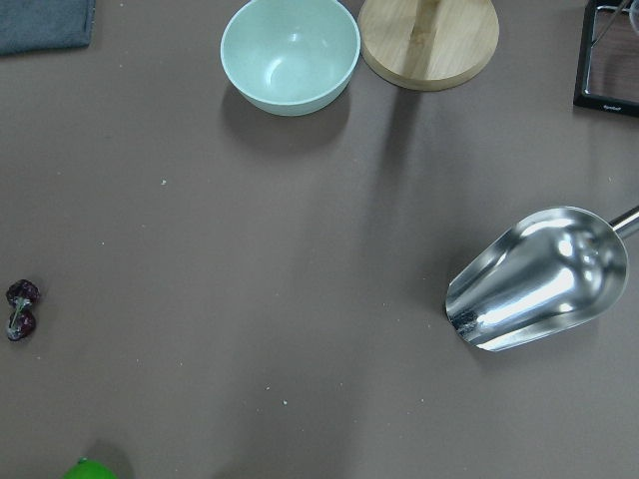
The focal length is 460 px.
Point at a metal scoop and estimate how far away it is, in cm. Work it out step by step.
Location: (553, 271)
Edges: (528, 217), (564, 328)
Apparent size = sqrt((564 - 528)^2 + (328 - 217)^2) = 117 px
Actual size: about 9.7 cm
Distance = focal length * actual size / apparent size = 460 * 9.7 / 117 = 38.1 cm
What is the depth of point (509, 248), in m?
0.398
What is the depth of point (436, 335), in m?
0.410
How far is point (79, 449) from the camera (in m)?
0.401
